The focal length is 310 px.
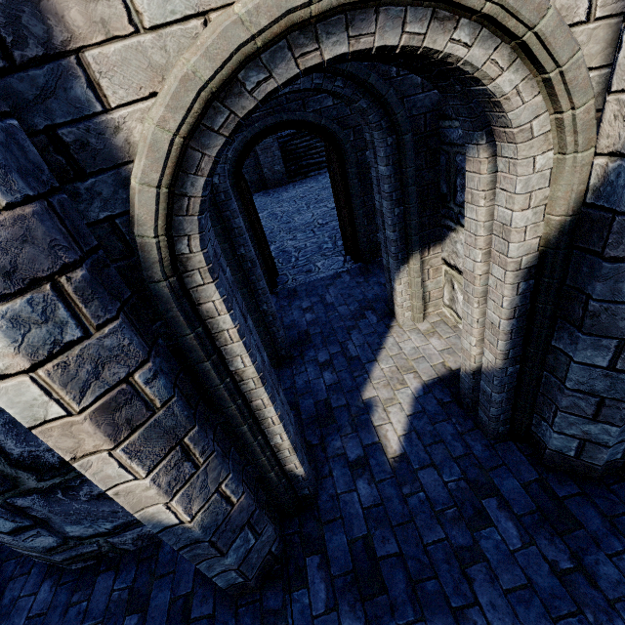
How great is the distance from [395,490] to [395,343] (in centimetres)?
196

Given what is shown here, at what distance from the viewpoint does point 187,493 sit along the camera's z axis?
1.72 metres

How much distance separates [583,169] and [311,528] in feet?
10.2

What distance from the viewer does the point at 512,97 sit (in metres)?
1.42

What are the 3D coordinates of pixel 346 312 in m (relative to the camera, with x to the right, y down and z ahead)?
(0.56, 0.01, 5.17)

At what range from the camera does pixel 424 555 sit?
7.73 ft

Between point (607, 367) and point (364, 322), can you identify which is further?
point (364, 322)

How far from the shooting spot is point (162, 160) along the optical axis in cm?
121

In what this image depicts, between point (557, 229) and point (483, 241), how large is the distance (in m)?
0.48

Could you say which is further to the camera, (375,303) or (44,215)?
(375,303)

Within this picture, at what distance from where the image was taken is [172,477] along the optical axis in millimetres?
1622

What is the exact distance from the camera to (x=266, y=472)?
2367 mm

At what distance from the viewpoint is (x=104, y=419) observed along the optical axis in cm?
131

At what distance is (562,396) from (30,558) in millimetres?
4968

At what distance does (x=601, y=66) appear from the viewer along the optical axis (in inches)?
56.2

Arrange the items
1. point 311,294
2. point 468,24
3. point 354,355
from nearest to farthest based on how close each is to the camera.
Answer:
point 468,24 < point 354,355 < point 311,294

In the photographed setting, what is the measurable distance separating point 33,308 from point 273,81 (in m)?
1.22

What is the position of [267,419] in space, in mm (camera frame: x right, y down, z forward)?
(-323, 761, 2225)

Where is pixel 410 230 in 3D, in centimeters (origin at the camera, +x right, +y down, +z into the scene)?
(118, -98, 376)

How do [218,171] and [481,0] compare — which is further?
[218,171]

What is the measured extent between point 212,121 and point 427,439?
10.3 feet

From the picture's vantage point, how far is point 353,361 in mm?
4207

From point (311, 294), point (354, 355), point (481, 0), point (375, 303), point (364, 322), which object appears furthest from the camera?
point (311, 294)
